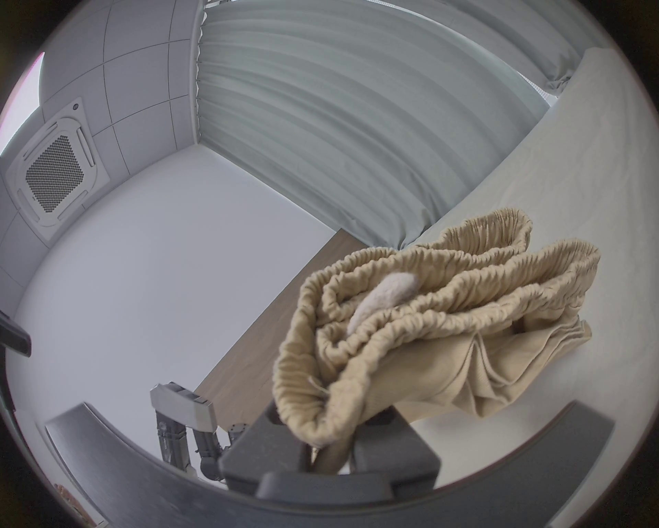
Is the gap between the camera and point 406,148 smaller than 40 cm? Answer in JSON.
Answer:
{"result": false}
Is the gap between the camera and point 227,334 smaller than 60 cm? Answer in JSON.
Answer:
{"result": false}
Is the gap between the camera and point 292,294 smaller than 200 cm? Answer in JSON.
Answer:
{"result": true}
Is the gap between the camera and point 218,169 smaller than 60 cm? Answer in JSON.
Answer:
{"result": false}
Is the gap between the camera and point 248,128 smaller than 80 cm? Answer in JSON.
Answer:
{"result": false}
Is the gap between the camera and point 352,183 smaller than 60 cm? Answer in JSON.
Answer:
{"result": false}
